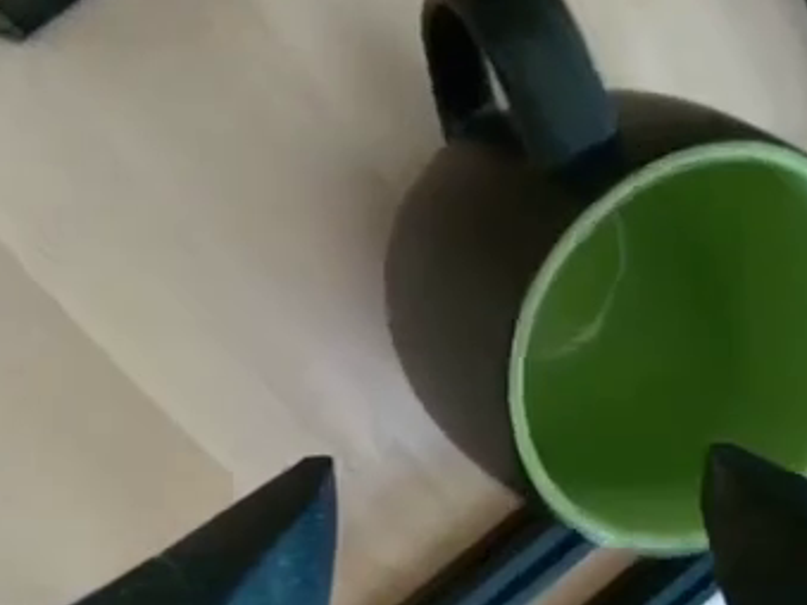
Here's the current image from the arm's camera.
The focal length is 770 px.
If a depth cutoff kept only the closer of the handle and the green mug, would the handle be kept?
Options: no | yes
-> yes
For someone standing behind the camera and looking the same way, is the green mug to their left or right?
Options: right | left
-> right
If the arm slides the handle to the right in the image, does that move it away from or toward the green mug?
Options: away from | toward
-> toward
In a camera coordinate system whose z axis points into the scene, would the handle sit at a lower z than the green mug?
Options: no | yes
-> yes
